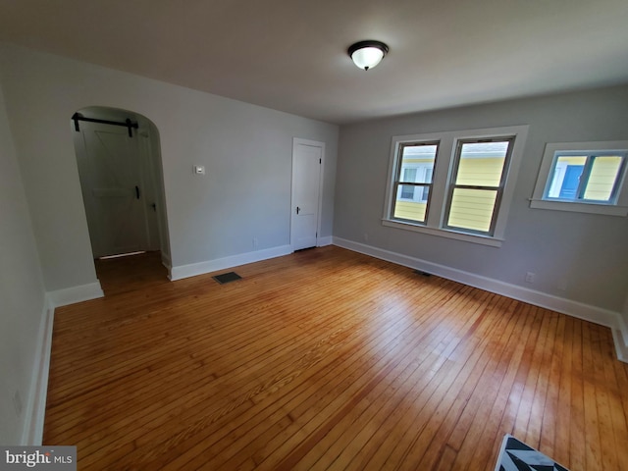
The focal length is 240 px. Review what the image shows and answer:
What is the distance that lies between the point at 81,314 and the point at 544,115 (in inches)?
224

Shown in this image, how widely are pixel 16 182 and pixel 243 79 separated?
2.32 m

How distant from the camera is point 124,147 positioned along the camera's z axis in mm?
4121

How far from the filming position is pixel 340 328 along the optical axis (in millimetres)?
2525

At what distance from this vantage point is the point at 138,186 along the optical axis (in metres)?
4.35

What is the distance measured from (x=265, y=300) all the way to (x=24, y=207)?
2.47 meters

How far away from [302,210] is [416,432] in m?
3.92

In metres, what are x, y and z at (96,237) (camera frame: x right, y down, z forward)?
(-3.66, 0.04, 4.08)

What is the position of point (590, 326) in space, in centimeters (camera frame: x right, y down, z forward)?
(315, 103, 276)

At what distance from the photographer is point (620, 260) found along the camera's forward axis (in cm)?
264

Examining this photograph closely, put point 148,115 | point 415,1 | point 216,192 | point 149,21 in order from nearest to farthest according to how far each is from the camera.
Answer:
point 415,1, point 149,21, point 148,115, point 216,192

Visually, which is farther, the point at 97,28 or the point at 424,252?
the point at 424,252

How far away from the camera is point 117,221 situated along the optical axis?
425 cm

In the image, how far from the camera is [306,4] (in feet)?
4.96

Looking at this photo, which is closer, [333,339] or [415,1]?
[415,1]

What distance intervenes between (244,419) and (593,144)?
4255 mm

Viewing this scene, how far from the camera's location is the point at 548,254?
3041mm

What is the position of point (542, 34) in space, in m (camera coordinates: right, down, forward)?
(1.61, -1.42, 1.71)

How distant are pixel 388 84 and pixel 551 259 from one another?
9.64ft

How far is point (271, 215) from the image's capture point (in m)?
4.42

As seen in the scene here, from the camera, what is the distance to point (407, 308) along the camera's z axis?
2.97 metres

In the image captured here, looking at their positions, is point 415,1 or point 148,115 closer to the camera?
point 415,1

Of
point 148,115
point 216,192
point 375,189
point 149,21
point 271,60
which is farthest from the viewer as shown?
point 375,189
